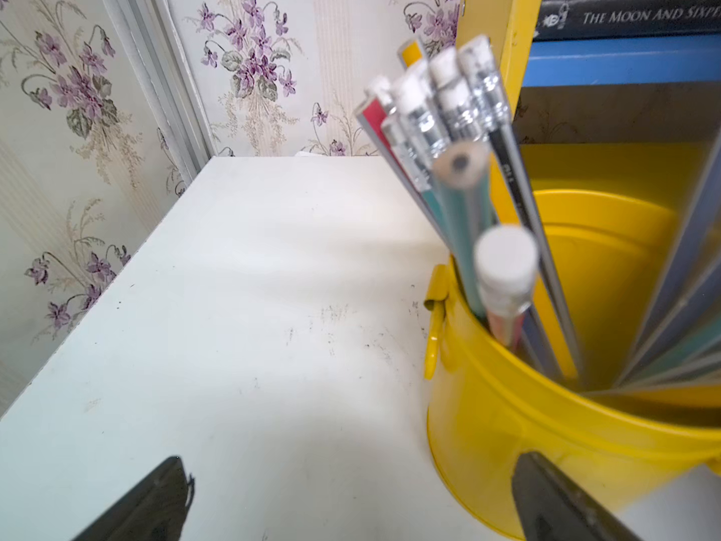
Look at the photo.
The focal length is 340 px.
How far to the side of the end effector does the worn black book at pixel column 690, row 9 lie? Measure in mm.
Something like 153 millimeters right.
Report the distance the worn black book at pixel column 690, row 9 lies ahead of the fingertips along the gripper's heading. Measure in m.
The worn black book at pixel column 690, row 9 is 0.13 meters ahead.
